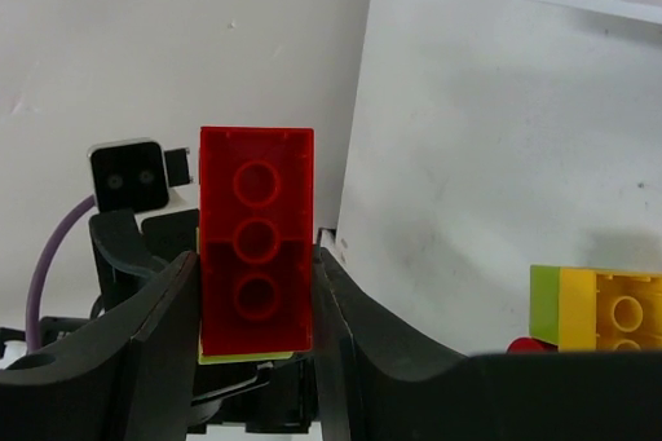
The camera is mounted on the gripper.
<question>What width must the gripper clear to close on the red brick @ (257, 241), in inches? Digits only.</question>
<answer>1.2</answer>
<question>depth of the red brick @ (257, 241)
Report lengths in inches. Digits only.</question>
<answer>5.5</answer>
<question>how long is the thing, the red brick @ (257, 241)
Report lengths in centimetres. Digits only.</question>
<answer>6.2</answer>
